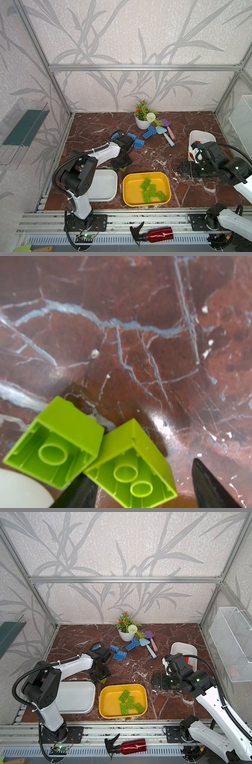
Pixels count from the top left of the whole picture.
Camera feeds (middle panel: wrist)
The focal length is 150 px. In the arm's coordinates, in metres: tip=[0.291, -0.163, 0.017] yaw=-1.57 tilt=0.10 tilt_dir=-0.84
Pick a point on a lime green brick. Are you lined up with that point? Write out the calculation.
Lime green brick: at (130, 464)
Spot straight below the gripper: (143, 468)
Error right in the picture ≈ -0.008 m
Error up in the picture ≈ 0.018 m
Picture right, in the arm's axes = (cos(yaw), sin(yaw)) = (cos(-1.57), sin(-1.57)) = (0.001, -1.000)
Picture up, in the arm's axes = (-sin(yaw), cos(yaw)) = (1.000, 0.001)
Move = error right × picture right + error up × picture up = -0.008 × (0.001, -1.000) + 0.018 × (1.000, 0.001) = (0.018, 0.008) m
Target = tip + move = (0.291, -0.163) + (0.018, 0.008) = (0.309, -0.155) m
Length of the move = √(0.018² + 0.008²) = 0.01970 m
Lined up (within 0.02 m)? 0.01970 < 0.02, so yes
